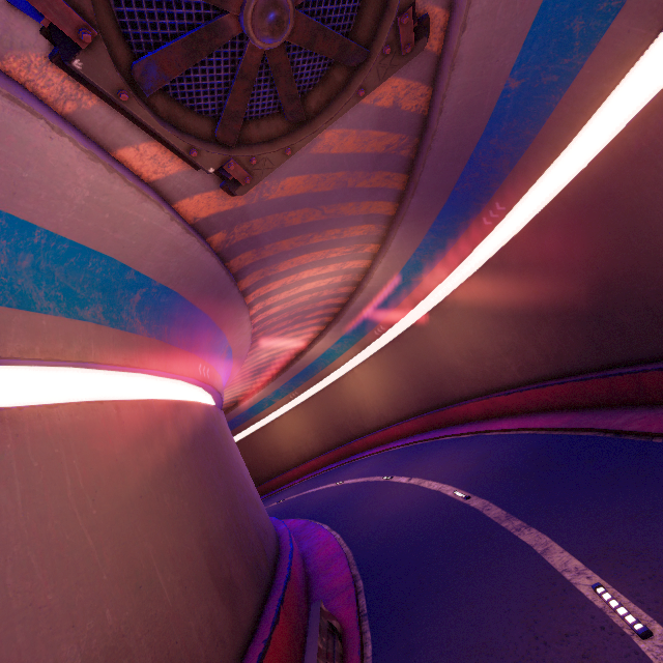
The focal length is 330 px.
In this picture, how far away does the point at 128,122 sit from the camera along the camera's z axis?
21.2 ft

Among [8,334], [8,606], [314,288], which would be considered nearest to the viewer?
[8,606]

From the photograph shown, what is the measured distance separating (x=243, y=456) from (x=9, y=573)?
1665 inches

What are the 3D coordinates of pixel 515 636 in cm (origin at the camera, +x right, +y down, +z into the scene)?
(335, 556, 604)

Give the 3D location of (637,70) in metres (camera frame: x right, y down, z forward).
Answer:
(7.20, -6.12, 7.79)

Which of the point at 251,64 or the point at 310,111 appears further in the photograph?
the point at 310,111

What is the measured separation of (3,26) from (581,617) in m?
12.7

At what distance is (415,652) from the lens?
22.6 feet

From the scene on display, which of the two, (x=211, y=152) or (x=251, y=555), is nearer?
(x=211, y=152)

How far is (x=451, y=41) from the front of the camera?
795 centimetres

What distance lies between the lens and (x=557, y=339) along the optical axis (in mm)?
14312

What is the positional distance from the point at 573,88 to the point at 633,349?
857 centimetres

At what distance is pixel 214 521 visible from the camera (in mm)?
8930

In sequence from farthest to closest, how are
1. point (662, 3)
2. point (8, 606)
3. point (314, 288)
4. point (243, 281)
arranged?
1. point (314, 288)
2. point (243, 281)
3. point (662, 3)
4. point (8, 606)

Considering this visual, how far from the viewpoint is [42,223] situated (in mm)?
5930

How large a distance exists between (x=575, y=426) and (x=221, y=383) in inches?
612

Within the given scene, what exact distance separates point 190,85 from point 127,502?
814cm

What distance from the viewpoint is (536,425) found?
15086 millimetres

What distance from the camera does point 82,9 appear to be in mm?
4176

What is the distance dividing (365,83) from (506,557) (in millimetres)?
11593

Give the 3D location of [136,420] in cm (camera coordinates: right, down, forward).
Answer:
(-473, 214, 802)

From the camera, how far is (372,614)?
345 inches

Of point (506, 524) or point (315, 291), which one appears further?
point (315, 291)
